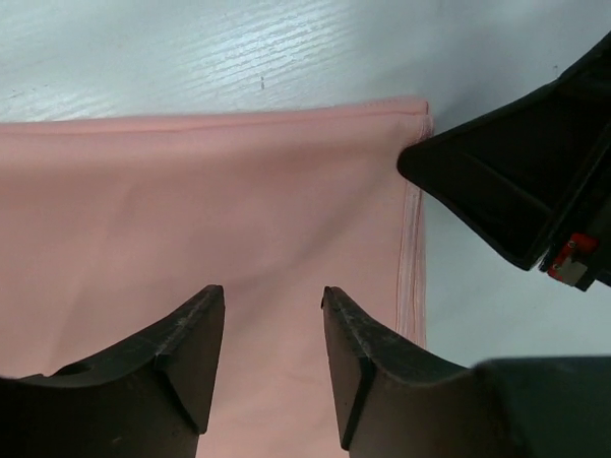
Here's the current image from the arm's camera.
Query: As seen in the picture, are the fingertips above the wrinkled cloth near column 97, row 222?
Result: no
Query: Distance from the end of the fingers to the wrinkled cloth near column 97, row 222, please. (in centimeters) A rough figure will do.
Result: around 8cm
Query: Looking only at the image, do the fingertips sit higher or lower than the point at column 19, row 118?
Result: lower
